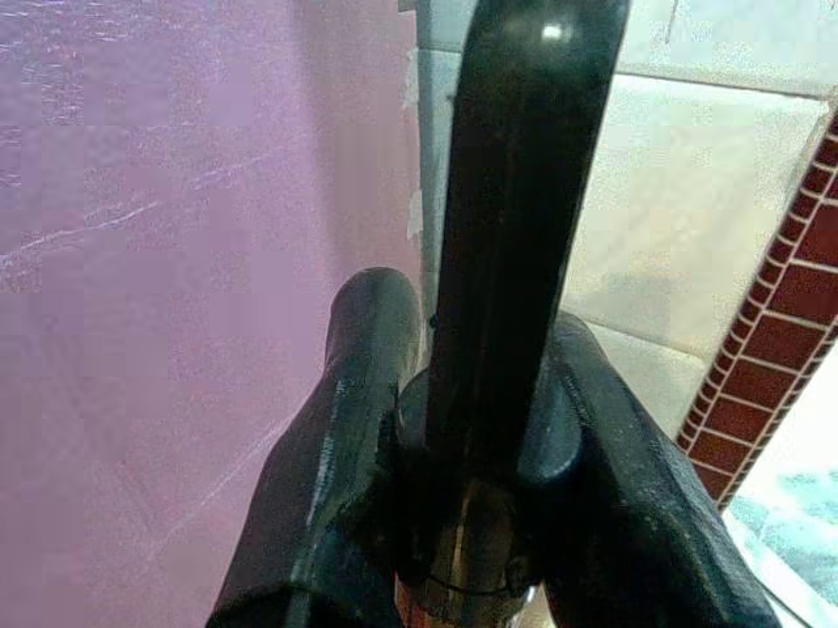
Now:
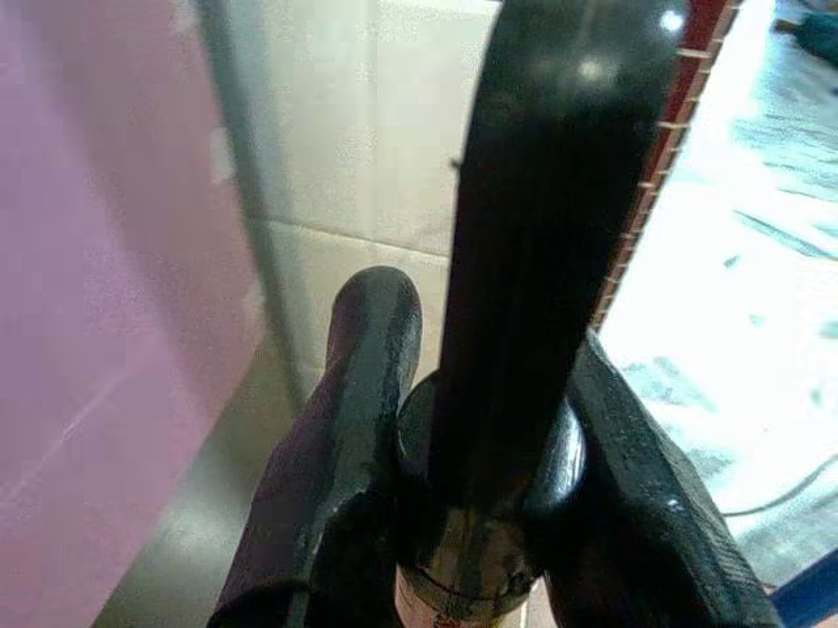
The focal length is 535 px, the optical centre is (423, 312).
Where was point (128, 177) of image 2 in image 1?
[339, 226]
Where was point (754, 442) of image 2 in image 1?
out of view
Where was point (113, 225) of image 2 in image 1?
[320, 265]
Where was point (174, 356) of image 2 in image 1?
hidden
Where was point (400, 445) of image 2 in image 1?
on the gripper
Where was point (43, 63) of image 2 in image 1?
[300, 132]
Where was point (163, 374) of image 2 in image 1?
hidden
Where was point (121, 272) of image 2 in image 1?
[318, 306]
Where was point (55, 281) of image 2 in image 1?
[273, 308]
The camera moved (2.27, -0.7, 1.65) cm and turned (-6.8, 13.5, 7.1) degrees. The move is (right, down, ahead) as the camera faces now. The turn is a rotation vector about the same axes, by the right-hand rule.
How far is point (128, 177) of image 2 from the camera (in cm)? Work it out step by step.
Same point in image 1: (339, 226)
Lens distortion: small
Corrected for the turn = (339, 226) rotated by (6.8, -13.5, -7.1) degrees = (183, 171)
Parallax in x = 183 − 128 = 55 px
Pixels from centre = 183 − 423 = -240 px
Depth = (focal length × move right − pixels from centre × move ahead) / parallax = (535 × 2.27 − (-240) × 1.65) / 55 = (1214.45 − (-396)) / 55 = 1610.45 / 55 = 29.3 cm
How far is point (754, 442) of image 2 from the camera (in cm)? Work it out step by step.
Same point in image 1: out of view, so can't triangulate
Depth ≈ 98.9 cm
